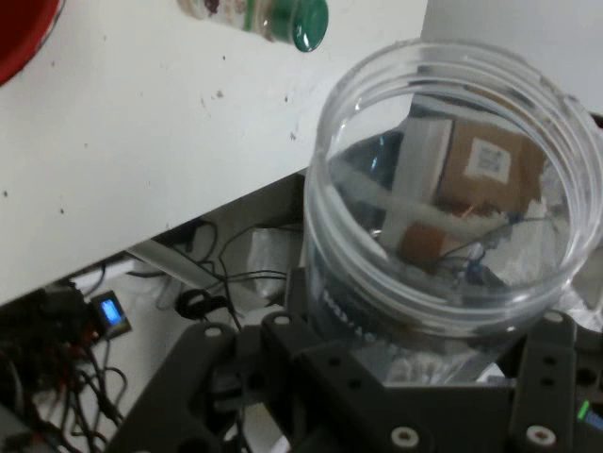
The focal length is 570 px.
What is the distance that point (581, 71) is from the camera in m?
0.915

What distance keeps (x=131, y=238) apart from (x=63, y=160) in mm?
94

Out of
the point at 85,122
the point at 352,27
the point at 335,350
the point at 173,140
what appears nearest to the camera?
the point at 335,350

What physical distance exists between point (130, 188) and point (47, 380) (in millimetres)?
382

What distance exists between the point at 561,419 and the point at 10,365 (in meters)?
0.677

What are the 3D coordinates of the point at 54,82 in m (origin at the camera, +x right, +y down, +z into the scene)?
(-0.147, -0.085, 0.342)

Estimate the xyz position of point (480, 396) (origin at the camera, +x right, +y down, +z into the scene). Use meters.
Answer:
(0.036, 0.034, 0.116)

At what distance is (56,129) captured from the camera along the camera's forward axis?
0.356 meters

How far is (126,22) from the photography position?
0.370m

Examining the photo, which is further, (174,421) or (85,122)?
(85,122)

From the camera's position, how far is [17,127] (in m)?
0.333

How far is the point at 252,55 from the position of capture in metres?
0.489

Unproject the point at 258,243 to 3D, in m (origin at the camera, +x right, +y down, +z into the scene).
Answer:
(-0.122, 0.051, 1.601)

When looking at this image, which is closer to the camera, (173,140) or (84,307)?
(173,140)

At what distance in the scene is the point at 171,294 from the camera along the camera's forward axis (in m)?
1.414

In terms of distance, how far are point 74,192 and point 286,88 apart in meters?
0.241

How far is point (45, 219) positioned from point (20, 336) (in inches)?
14.92

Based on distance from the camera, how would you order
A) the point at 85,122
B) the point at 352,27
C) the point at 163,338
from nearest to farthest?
the point at 85,122 < the point at 352,27 < the point at 163,338

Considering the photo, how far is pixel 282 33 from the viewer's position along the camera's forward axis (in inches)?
14.32

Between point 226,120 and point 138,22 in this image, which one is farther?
point 226,120

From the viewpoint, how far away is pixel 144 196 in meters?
0.440

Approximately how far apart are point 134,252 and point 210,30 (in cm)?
66.2

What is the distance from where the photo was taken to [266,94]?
52.5cm
